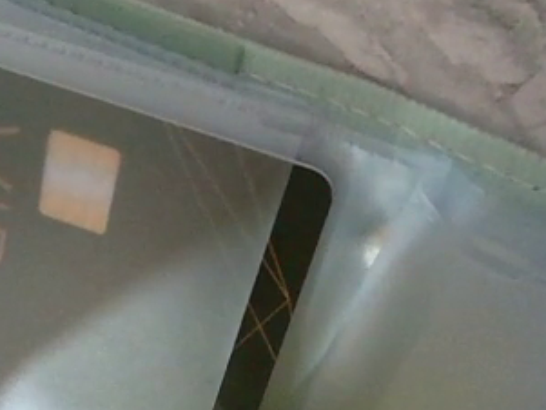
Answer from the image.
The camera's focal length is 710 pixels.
estimated depth of the VIP card near (60, 298) ... 9.5 cm
depth of pixel (407, 251) ... 8.0 cm
distance camera to pixel (229, 175) ... 8.1 cm
